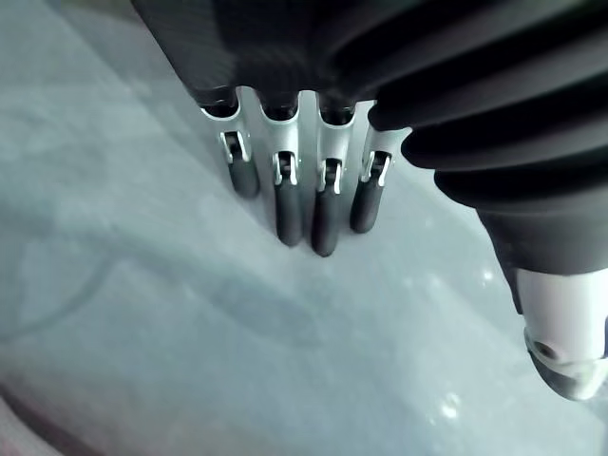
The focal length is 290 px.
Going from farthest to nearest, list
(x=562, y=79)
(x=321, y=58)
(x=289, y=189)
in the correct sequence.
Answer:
(x=289, y=189)
(x=321, y=58)
(x=562, y=79)

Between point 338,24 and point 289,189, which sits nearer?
point 338,24

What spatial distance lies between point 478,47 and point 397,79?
0.015 metres

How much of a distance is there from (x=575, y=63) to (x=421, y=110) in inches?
0.91

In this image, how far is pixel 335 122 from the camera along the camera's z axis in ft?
0.383

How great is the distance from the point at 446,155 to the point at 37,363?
0.163 m

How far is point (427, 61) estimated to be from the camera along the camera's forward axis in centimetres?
5.1

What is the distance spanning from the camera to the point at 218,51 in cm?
6.9

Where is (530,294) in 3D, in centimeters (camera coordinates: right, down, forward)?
(5.8, 1.5, 7.7)

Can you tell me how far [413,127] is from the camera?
70 millimetres

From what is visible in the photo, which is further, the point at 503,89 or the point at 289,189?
the point at 289,189

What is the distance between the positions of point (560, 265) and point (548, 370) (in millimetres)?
57

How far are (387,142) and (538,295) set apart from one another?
80 mm

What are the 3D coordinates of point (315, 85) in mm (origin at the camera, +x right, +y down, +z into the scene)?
(1, -40, 76)

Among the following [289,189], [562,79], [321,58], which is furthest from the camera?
[289,189]

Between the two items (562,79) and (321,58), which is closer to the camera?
(562,79)

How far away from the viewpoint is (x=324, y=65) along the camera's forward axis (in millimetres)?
66

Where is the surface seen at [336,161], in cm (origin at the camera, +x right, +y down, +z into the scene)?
(1.1, -3.4, 13.1)

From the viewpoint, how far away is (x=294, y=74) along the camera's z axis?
0.074m

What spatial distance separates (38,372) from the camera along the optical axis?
11.4 cm

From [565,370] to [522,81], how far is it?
0.097 m

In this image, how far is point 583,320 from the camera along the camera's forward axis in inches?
2.85

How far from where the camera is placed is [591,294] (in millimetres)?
67
